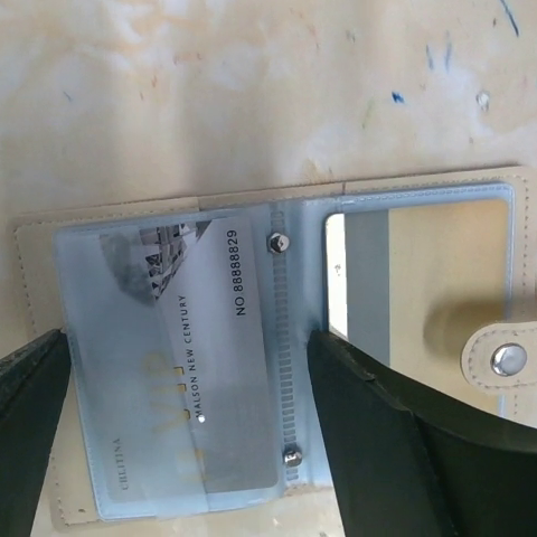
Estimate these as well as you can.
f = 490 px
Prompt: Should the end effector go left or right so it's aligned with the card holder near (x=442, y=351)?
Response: Right

